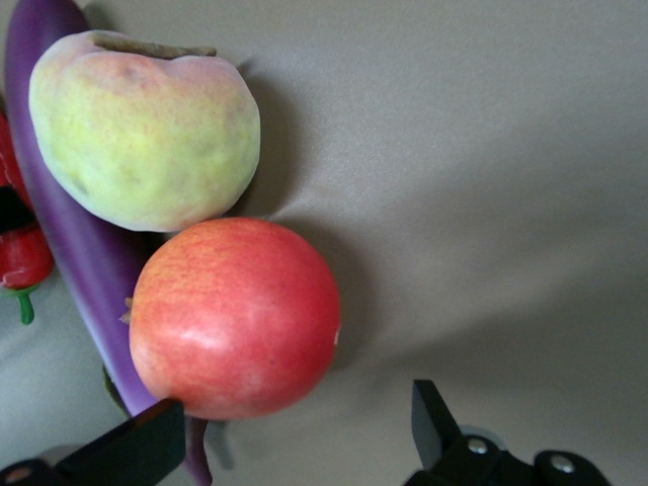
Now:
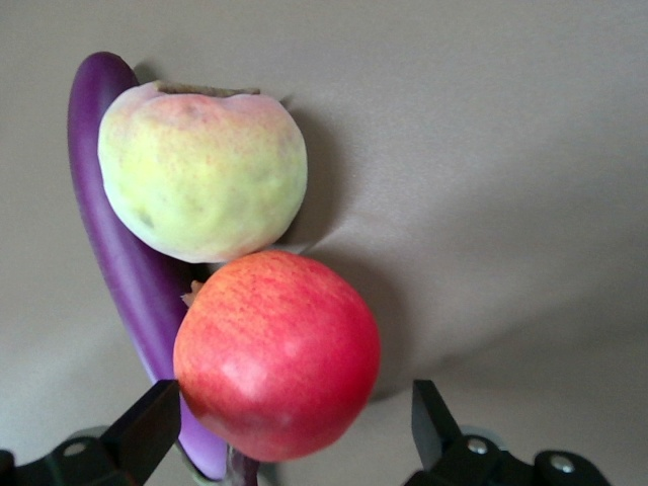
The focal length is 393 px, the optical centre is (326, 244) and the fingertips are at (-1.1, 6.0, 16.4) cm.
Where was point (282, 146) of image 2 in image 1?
[231, 118]
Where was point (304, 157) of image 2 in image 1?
[257, 129]
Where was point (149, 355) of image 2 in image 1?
[97, 316]
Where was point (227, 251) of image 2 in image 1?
[168, 223]
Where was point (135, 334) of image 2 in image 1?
[81, 295]
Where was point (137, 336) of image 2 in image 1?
[84, 297]
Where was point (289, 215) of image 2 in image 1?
[236, 189]
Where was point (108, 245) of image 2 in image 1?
[51, 201]
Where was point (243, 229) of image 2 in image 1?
[184, 203]
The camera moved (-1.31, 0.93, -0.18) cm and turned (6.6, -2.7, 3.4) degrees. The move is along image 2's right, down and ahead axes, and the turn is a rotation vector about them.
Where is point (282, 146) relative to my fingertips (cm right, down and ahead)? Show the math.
Match in image 1: (231, 118)
Lens distortion: small
With the camera's turn undone = (231, 118) rotated by (-6.6, 2.7, -3.4) degrees = (247, 172)
Shift in x = 247 − 282 = -35 px
Pixels from centre = 247 − 326 = -79 px
Depth = (focal length × move right − pixels from centre × move ahead) / shift = (393 × (-1.31) − (-79) × (-0.18)) / (-35) = (-514.83 − 14.22) / (-35) = -529.05 / (-35) = 15.1 cm
Right of the camera = (x − centre x) × depth / focal length = (282 − 326) × 15.1 / 393 = -1.7 cm
Down from the camera = (y − centre y) × depth / focal length = (146 − 244) × 15.1 / 393 = -3.8 cm
Offset = (right, down, depth) − fingertips = (-1.7, -3.8, 15.1) − (-1.1, 6.0, 16.4) = (-0.6, -9.8, -1.3) cm
Would the fingertips close on that exact spot? no
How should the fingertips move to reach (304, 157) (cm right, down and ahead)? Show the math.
Match in image 1: (257, 129)
Lens distortion: small
With the camera's turn undone = (257, 129) rotated by (-6.6, 2.7, -3.4) degrees = (272, 181)
Shift in x = 272 − 304 = -32 px
Pixels from centre = 272 − 326 = -54 px
Depth = (focal length × move right − pixels from centre × move ahead) / shift = (393 × (-1.31) − (-54) × (-0.18)) / (-32) = (-514.83 − 9.72) / (-32) = -524.55 / (-32) = 16.4 cm
Right of the camera = (x − centre x) × depth / focal length = (304 − 326) × 16.4 / 393 = -0.9 cm
Down from the camera = (y − centre y) × depth / focal length = (157 − 244) × 16.4 / 393 = -3.6 cm
Offset = (right, down, depth) − fingertips = (-0.9, -3.6, 16.4) − (-1.1, 6.0, 16.4) = (0.2, -9.6, 0.0) cm
Would the fingertips close on that exact spot? no
